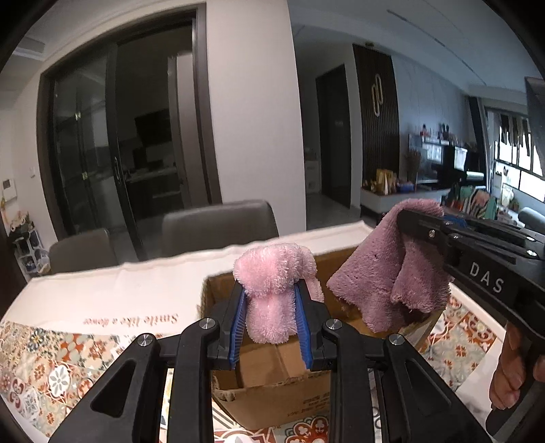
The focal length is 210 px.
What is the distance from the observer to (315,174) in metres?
3.47

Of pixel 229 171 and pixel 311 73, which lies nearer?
pixel 229 171

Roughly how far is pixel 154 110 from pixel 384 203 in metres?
3.55

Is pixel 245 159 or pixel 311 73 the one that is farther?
pixel 311 73

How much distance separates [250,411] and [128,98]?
3970 millimetres

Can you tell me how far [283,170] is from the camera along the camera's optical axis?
4.515 feet

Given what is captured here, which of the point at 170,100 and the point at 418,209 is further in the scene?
the point at 170,100

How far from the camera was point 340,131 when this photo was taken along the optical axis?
265.7cm

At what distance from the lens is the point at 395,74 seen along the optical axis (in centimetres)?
185.1

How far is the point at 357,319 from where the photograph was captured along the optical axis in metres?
0.31

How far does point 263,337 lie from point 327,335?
4.2cm

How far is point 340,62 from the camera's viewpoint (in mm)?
2021

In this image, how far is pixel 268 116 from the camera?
1.20m

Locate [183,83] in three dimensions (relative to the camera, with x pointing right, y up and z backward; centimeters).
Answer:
(-62.0, 105.7, -113.0)

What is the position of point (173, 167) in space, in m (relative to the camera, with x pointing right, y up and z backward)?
(-1.504, 1.005, -2.904)

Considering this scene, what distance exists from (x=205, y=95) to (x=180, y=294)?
3.919 feet

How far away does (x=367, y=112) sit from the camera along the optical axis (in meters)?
2.03

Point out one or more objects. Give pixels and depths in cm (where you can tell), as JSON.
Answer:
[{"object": "open cardboard box", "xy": [272, 375], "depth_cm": 24.7}, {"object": "fluffy light pink cloth", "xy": [272, 286], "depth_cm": 10.7}, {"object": "mauve towel", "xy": [384, 282], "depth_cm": 15.5}, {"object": "patterned tile runner", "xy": [40, 361]}, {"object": "white table", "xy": [102, 292], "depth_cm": 42.3}]
